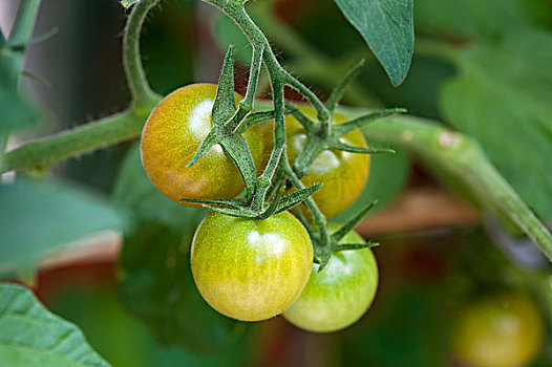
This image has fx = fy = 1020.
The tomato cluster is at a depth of 24 cm.
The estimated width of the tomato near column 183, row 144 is 3 cm.
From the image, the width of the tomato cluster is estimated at 5 cm.
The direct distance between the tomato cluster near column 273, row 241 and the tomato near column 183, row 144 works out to 3 cm.
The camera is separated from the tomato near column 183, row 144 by 24 cm.
